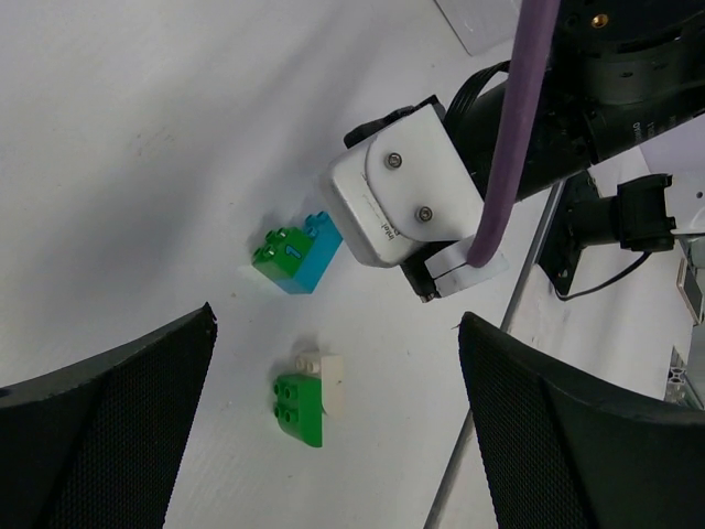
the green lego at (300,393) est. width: 3 centimetres
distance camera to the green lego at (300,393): 30 centimetres
